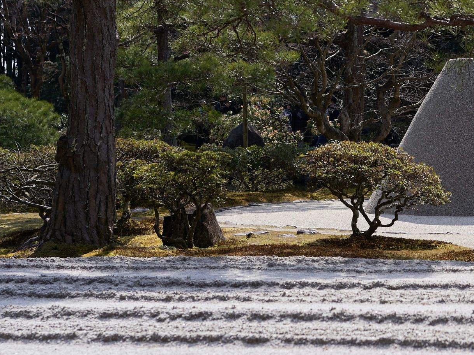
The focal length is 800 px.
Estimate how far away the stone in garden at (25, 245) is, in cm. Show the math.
Edges: (13, 249), (39, 240)
True size: about 26.6 cm
Size in pixels = sqrt((39 - 13)^2 + (249 - 240)^2) = 28 px
Depth = focal length * true size / size in pixels = 800 * 26.6 / 28 = 760.0 cm
